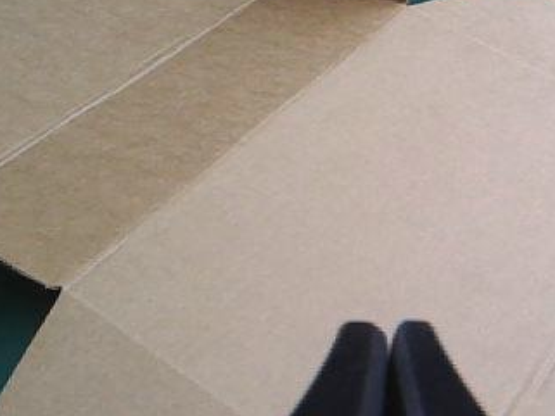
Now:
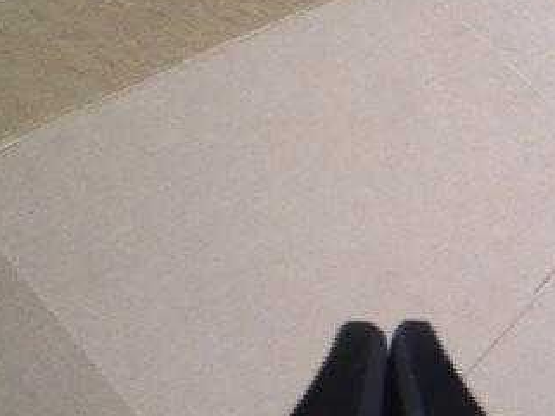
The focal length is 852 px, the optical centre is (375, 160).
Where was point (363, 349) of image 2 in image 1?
on the gripper
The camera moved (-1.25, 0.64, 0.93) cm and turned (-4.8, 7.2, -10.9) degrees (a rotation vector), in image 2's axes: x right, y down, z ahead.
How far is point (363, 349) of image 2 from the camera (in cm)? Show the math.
Match in image 1: it moves with the camera, so can't triangulate
Estimated depth: about 10.8 cm
